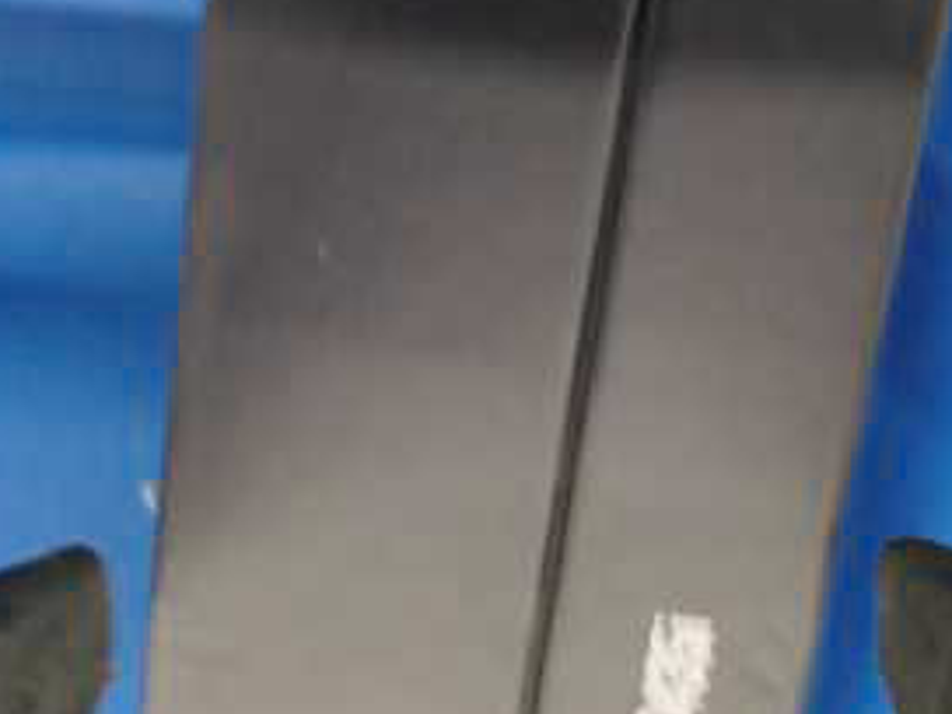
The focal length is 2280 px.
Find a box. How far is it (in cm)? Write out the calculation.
Location: (551, 341)
Edges: (168, 473), (830, 541)
Apparent size = sqrt((830 - 168)^2 + (541 - 473)^2) = 665 px
Physical size: about 5.1 cm
Depth = focal length * physical size / apparent size = 2280 * 5.1 / 665 = 17.5 cm
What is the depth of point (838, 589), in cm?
26.1
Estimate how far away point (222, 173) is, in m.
0.166
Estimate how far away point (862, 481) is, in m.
0.255
